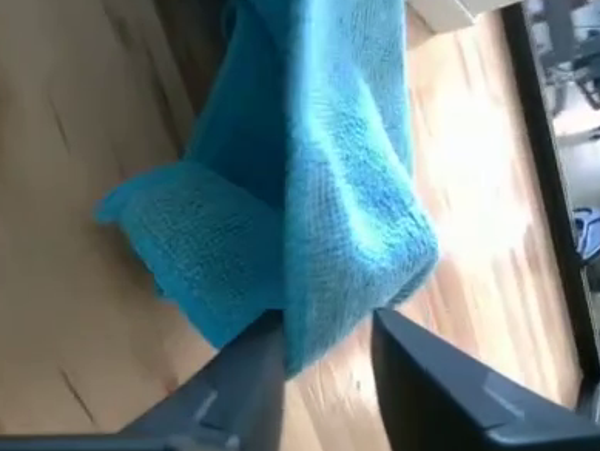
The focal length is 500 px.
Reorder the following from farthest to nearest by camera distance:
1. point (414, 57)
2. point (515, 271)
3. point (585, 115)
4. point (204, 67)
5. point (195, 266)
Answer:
point (585, 115) → point (515, 271) → point (414, 57) → point (204, 67) → point (195, 266)

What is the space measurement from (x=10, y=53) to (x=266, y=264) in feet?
0.259

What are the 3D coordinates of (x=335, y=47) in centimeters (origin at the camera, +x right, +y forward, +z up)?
(0.9, 12.7, 4.4)

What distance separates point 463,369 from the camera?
0.248 feet

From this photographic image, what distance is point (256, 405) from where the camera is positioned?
6.6 cm

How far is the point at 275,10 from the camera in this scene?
0.141m

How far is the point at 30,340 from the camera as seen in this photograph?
11.0 centimetres

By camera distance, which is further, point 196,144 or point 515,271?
point 515,271

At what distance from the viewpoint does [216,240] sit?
122 millimetres

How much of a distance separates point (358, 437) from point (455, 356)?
14.3cm

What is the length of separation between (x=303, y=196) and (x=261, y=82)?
5.5 cm

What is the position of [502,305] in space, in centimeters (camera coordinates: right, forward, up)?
(15.3, 38.1, -6.1)

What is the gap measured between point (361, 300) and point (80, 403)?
2.84 inches

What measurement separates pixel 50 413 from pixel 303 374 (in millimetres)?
95

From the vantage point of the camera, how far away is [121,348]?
0.128 metres

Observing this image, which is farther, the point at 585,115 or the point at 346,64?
the point at 585,115

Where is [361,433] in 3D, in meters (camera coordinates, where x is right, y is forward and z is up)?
(0.026, 0.210, -0.088)

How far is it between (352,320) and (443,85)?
0.274 m

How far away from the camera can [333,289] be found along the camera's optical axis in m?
0.101

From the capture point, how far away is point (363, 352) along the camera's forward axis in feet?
0.718

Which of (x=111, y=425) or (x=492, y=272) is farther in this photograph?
(x=492, y=272)

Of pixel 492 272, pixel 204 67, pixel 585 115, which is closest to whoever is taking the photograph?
pixel 204 67

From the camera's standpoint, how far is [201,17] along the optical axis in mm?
170
